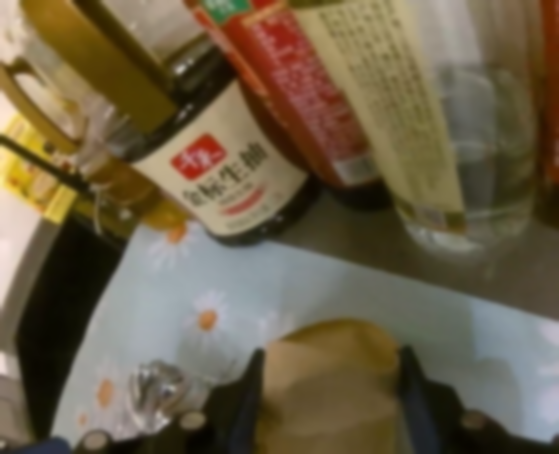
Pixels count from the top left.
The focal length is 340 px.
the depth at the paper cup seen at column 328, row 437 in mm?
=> 87 mm
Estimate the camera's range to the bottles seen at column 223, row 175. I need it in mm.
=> 172 mm
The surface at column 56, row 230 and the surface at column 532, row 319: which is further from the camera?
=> the surface at column 56, row 230
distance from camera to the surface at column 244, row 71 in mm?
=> 129 mm
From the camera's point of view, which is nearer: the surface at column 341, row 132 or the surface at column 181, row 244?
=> the surface at column 341, row 132
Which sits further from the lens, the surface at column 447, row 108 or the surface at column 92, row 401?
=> the surface at column 92, row 401
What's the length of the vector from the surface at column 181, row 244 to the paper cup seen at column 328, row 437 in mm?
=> 214 mm
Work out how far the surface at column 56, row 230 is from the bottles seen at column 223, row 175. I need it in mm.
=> 628 mm
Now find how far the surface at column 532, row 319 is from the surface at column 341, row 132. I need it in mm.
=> 115 mm
